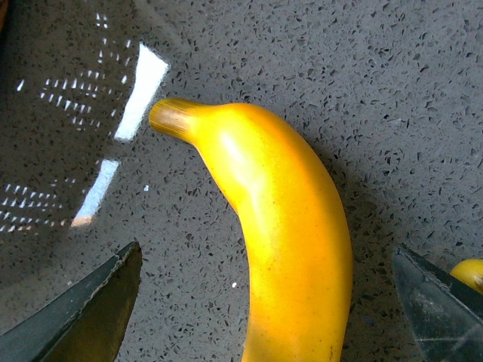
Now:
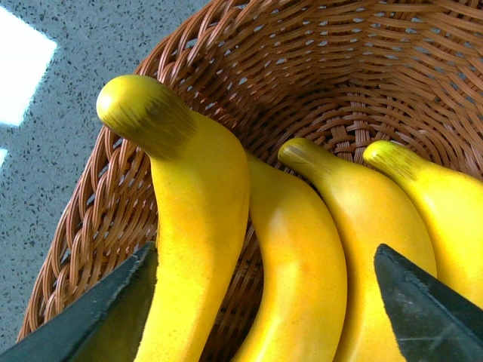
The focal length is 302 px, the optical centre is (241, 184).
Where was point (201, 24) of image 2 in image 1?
out of view
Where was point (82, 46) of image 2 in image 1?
out of view
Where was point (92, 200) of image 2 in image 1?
out of view
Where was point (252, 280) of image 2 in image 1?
out of view
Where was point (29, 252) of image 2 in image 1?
out of view
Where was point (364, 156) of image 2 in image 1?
out of view
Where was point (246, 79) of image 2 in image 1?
out of view
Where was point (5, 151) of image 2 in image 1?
out of view
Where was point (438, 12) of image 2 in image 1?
out of view
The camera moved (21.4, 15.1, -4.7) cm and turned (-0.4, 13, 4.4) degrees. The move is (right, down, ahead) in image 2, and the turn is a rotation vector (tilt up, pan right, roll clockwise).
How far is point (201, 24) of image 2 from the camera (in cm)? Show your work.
Match in image 1: out of view, so can't triangulate
Depth by eye ≈ 11.6 cm
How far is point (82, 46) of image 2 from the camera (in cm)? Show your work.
Match in image 1: out of view, so can't triangulate
Depth by eye ≈ 18.0 cm
